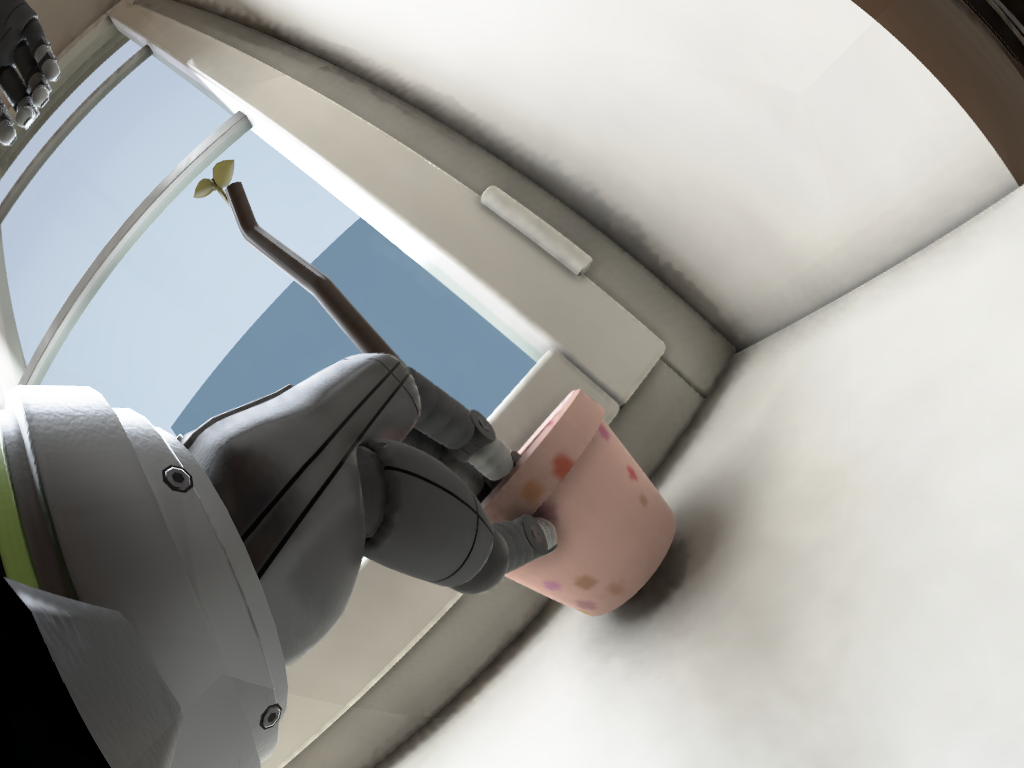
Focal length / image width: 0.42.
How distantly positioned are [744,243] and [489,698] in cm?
31.4

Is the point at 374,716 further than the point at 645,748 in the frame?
Yes

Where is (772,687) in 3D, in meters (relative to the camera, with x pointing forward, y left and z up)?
(0.075, -0.066, -0.077)

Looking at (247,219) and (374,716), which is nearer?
(247,219)

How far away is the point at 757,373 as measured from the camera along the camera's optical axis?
24.3 cm

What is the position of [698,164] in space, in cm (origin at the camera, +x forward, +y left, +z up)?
(20.6, -10.6, 12.5)

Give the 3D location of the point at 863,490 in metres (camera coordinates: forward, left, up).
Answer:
(0.097, -0.107, -0.032)

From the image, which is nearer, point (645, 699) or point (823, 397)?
point (645, 699)

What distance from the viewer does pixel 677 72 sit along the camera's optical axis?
0.165 meters

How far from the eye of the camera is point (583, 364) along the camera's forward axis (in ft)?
0.880

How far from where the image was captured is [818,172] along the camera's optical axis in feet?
0.500

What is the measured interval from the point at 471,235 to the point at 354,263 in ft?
37.853

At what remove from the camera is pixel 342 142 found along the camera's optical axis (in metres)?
0.294

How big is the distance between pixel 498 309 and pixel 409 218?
0.301 ft

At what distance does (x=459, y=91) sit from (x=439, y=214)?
0.116 metres

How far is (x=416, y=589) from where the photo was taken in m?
0.232

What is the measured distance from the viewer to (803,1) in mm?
91

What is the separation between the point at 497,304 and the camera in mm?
282

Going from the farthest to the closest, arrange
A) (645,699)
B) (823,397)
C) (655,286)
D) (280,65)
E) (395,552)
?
(280,65), (655,286), (823,397), (645,699), (395,552)

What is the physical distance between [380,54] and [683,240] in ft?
1.033

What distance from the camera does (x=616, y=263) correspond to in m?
0.318

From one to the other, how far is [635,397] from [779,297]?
0.123 metres

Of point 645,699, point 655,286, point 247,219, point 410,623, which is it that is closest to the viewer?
point 645,699
